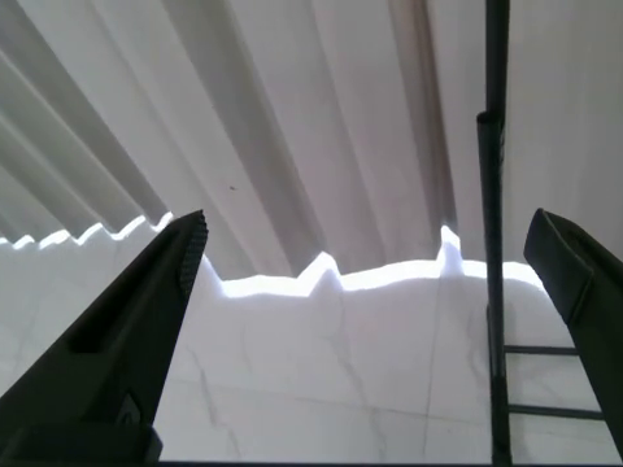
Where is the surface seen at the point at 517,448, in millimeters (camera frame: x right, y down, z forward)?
(422, 440, 833)

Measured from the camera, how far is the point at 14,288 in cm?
158.3

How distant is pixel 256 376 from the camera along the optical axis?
1088 millimetres

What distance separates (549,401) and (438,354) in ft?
0.823

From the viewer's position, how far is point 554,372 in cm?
89.7

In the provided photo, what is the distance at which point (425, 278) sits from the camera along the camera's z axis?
1136 mm

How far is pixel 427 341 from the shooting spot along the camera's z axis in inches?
40.35

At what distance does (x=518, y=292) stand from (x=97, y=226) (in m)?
1.446

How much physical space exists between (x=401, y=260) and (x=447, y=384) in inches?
14.26

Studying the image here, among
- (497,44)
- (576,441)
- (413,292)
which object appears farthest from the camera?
(413,292)

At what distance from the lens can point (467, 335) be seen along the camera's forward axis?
3.301 feet

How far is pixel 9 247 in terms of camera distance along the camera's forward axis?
173.3 cm

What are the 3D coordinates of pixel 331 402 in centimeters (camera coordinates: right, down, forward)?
(4.9, 40.4, 99.9)

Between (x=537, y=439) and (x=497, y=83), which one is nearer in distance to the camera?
(x=497, y=83)

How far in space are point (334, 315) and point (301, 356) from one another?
136mm

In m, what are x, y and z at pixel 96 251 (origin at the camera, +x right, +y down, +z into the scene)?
(-0.772, 0.064, 1.556)

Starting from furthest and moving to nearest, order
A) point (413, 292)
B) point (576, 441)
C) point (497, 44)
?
point (413, 292), point (576, 441), point (497, 44)

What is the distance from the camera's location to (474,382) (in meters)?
0.934

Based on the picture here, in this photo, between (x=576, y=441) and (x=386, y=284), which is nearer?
(x=576, y=441)

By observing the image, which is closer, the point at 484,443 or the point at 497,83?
the point at 497,83

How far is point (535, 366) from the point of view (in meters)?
0.919

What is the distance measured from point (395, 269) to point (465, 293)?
0.659 ft

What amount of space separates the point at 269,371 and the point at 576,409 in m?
0.705
